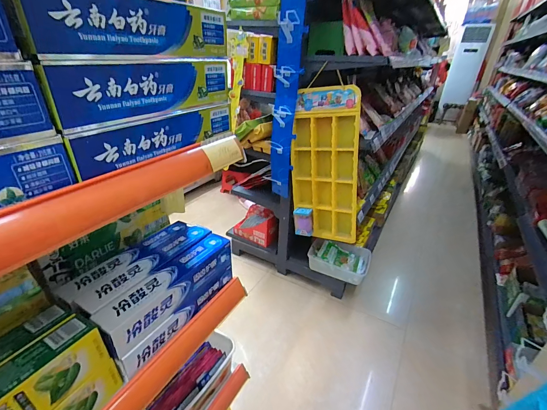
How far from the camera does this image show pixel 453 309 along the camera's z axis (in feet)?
4.395

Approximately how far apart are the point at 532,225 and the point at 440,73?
49.91 inches

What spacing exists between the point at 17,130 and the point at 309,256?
59.12 inches

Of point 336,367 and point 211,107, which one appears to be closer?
point 211,107

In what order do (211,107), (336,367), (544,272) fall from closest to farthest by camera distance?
(211,107) < (544,272) < (336,367)

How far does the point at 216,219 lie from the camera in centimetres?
263.5

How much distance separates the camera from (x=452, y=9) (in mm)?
1286

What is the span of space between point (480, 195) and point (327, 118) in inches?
43.50

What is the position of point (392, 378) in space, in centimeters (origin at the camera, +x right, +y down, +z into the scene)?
(44.0, 64.2, 103.6)

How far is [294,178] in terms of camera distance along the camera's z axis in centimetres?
130.7

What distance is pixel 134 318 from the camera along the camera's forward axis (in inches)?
14.50

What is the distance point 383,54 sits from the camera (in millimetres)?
797

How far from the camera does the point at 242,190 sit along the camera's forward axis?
167.4 centimetres

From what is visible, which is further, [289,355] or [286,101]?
[289,355]

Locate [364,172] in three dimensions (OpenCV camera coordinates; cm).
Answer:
(50.7, -17.8, 155.6)

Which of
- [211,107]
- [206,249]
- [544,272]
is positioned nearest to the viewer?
[211,107]

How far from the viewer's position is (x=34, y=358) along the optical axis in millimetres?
301

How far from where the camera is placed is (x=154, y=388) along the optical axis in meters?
0.403

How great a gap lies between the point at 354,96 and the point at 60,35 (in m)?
0.859

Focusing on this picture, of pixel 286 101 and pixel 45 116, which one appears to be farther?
pixel 286 101

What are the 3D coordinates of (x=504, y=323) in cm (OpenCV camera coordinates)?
(78.4, 40.2, 95.0)

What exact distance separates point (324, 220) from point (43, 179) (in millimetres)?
1212

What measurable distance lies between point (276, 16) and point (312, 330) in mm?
1312
